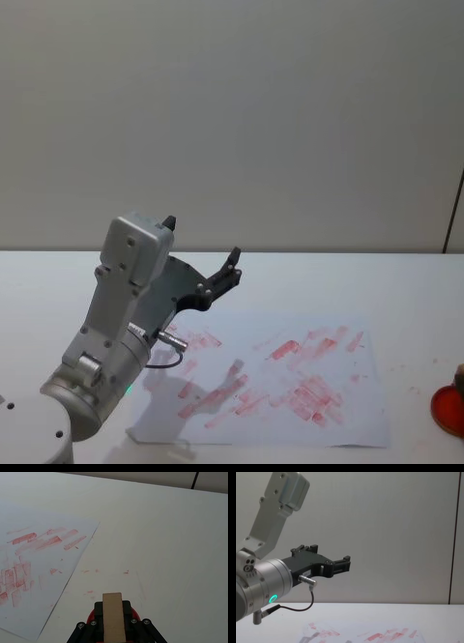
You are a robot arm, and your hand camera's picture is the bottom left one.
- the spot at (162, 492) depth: 36.0 centimeters
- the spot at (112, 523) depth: 32.3 centimeters
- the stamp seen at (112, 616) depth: 14.3 centimeters
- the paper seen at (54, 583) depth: 26.2 centimeters
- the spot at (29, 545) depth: 30.2 centimeters
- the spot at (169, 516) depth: 32.7 centimeters
